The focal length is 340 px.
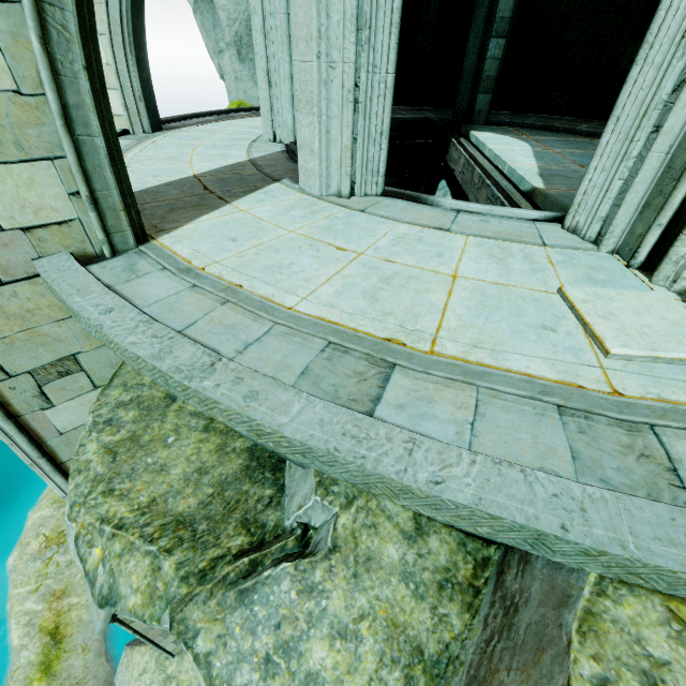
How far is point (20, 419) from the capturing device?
3268 millimetres

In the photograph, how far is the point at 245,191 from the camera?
450 centimetres

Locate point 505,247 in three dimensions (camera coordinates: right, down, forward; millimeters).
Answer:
(1594, -942, 3367)

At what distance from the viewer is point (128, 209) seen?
9.78 feet

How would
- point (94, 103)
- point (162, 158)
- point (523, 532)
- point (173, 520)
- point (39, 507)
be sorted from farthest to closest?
point (39, 507) > point (162, 158) > point (94, 103) > point (173, 520) > point (523, 532)

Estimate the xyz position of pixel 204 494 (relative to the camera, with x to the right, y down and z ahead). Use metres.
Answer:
(-0.92, 1.00, 2.27)

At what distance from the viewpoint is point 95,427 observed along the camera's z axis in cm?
263

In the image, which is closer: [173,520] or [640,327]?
[173,520]

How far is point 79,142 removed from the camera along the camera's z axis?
2.52 m

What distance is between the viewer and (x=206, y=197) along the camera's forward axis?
14.0 ft

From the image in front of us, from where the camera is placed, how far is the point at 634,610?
4.11 ft

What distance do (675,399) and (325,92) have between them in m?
4.08

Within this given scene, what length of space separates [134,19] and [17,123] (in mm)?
6268

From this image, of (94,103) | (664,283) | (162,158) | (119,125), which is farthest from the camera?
(119,125)

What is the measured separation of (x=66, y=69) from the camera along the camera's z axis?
2.29 m

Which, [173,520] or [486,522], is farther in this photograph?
[173,520]

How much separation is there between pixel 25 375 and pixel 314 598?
322 centimetres

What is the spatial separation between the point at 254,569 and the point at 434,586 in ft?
3.12

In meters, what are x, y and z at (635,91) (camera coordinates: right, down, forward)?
(2.48, -2.13, 2.91)

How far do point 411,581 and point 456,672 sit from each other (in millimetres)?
364

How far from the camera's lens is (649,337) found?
2.19 m

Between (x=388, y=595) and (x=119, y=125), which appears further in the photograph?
(x=119, y=125)

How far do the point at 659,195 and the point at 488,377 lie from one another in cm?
245
